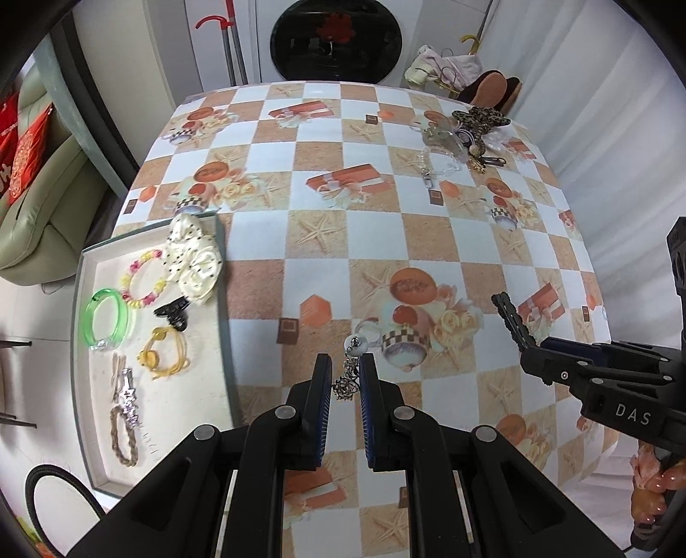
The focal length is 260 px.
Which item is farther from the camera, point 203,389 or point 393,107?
point 393,107

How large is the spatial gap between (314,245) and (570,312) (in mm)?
377

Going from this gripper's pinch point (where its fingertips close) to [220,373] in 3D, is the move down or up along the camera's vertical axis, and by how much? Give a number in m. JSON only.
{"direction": "down", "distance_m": 0.040}

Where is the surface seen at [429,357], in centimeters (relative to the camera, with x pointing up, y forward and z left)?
(-6.4, 24.9, -8.3)

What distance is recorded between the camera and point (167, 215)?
273 mm

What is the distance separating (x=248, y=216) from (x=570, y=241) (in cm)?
51.4

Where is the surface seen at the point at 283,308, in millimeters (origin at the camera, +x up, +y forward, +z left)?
(-15, 252, 61)

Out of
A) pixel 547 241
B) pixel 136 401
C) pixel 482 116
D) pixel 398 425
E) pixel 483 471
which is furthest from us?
pixel 482 116

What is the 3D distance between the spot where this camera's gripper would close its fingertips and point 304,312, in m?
0.130

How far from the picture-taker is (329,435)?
0.711 feet

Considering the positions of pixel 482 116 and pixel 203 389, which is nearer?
pixel 203 389

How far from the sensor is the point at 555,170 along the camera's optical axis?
0.514 meters

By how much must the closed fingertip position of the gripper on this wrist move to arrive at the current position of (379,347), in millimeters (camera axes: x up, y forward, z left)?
(-16, 118, -32)

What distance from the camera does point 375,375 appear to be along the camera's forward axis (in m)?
0.101

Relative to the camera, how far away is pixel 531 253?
312mm

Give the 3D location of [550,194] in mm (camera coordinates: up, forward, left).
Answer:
(191, 371, -394)

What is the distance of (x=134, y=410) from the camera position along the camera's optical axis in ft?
0.621

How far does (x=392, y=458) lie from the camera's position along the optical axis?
6.7cm

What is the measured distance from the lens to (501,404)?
0.239 m

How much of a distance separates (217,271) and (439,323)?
0.718 ft

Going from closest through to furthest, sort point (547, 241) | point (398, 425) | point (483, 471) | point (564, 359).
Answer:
point (483, 471), point (398, 425), point (564, 359), point (547, 241)

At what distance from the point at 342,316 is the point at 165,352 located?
18.6 cm

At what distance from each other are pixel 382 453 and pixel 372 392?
0.025 metres

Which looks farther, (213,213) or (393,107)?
(393,107)

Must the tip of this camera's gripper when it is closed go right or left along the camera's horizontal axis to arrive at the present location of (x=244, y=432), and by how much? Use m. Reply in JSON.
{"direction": "left", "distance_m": 0.033}

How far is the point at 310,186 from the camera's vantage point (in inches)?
11.96

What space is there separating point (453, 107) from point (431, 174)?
0.801ft
